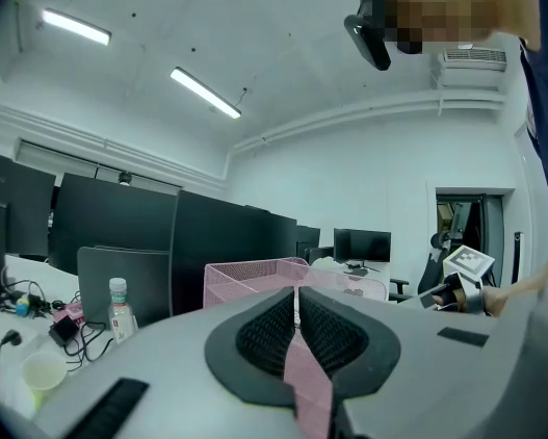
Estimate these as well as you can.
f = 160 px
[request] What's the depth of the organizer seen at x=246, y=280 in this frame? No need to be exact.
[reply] 0.4 m.
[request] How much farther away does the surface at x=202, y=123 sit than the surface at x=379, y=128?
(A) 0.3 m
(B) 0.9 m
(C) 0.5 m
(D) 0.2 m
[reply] B
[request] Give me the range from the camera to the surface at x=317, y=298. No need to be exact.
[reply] 0.1 m.
